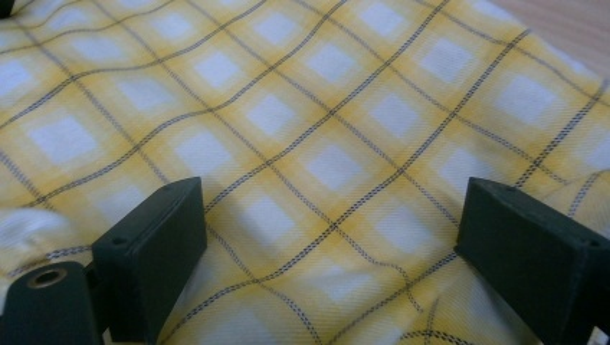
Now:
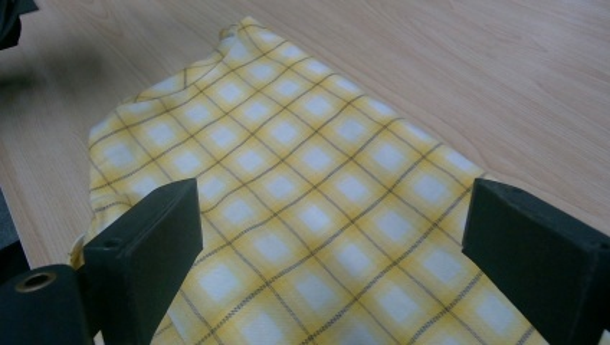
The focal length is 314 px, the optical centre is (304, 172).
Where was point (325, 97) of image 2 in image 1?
out of view
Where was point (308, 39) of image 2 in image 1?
out of view
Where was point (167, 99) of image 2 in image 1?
out of view
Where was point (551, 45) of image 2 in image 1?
out of view
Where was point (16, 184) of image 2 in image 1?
out of view
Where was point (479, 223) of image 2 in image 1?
on the gripper
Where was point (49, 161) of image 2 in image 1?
out of view
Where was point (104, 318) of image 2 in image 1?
on the gripper
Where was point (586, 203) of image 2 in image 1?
out of view
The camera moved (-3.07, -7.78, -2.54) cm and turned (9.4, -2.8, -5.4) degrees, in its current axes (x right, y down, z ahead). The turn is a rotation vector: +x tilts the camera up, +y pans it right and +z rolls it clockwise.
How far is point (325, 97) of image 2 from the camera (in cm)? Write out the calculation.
Match in image 1: out of view, so can't triangulate
Depth by eye ≈ 21.4 cm
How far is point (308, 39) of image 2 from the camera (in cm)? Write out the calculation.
Match in image 1: out of view, so can't triangulate
Depth by eye ≈ 29.2 cm
